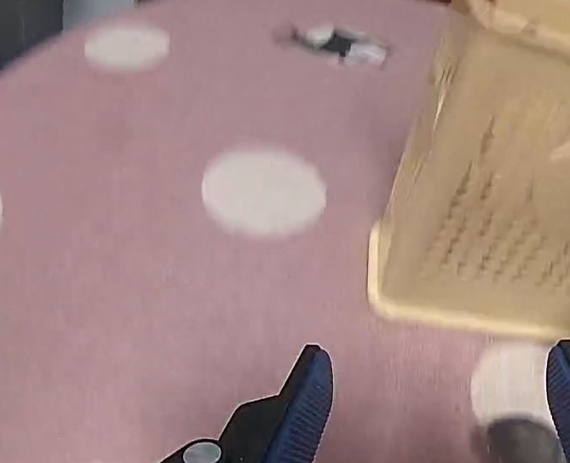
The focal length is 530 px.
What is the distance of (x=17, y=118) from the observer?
312 millimetres

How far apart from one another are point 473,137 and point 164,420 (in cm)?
16.0

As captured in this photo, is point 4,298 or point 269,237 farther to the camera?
point 269,237

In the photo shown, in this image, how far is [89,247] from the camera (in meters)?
0.254

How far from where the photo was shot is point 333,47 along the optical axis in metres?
0.433

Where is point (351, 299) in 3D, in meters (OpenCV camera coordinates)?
(0.032, 0.033, 0.253)

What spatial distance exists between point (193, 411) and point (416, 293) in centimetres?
11.4

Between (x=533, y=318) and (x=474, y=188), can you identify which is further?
(x=533, y=318)

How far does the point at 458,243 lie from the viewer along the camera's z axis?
20.6 cm

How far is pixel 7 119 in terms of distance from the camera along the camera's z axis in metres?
0.310

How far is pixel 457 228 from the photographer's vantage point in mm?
200

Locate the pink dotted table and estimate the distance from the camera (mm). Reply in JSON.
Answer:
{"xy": [98, 295], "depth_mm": 235}

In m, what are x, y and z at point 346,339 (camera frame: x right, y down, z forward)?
(0.027, 0.050, 0.236)

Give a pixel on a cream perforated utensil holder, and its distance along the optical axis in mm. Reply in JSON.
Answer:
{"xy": [549, 193], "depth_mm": 177}

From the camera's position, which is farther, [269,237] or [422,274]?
[269,237]

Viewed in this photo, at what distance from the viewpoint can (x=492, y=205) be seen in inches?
7.36

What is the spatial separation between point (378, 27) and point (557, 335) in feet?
1.154

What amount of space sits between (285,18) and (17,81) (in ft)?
0.815

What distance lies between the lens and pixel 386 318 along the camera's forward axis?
0.247m
